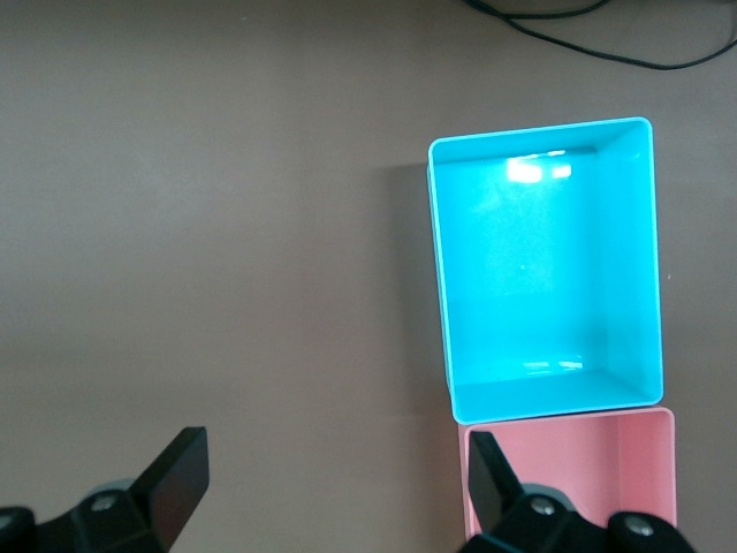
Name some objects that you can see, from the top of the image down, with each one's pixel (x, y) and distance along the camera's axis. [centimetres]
- blue plastic bin: [545, 239], 58.4 cm
- pink plastic bin: [606, 463], 61.1 cm

